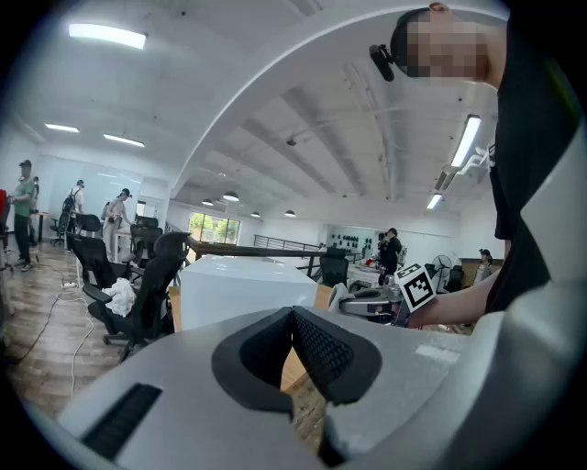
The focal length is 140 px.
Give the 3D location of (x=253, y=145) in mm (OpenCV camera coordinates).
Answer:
(-1148, -2627, 3598)

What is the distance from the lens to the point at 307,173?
4.54 meters

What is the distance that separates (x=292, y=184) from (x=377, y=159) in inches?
135.00

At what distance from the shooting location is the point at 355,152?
3.09 meters

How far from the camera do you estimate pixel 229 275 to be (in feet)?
1.29

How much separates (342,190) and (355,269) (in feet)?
13.23

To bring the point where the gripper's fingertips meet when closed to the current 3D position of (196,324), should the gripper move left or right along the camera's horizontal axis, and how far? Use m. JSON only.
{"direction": "left", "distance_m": 0.320}

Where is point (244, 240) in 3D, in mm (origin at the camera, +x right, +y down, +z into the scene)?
(-2342, 315, 6527)

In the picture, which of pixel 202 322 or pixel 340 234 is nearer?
pixel 202 322

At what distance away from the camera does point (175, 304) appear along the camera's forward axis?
51.5 cm

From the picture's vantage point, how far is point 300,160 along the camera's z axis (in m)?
4.11

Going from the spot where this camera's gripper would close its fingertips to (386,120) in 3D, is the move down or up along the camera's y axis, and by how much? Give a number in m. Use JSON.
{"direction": "up", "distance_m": 1.980}

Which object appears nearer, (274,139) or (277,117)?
(277,117)

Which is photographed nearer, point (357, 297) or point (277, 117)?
point (357, 297)

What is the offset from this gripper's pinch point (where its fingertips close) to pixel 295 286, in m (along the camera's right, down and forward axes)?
(0.003, 0.124, 0.342)

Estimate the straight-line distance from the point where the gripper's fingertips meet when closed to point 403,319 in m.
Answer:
0.26

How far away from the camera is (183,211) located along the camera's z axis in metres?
5.63

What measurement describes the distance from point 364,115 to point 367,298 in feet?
10.04

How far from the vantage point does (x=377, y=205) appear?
494.7cm

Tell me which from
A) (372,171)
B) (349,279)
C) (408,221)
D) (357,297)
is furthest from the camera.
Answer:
(408,221)

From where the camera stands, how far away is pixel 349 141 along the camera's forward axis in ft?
9.04

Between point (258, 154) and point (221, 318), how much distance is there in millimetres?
4609

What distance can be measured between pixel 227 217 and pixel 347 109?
620.9 cm

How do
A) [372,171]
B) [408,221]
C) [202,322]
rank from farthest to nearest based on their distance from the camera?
[408,221]
[372,171]
[202,322]

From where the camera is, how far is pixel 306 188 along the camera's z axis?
5.89m

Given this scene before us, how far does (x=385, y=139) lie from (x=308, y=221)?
4.23m

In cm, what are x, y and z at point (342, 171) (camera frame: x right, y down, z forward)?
(150.0, -190.4, 381.9)
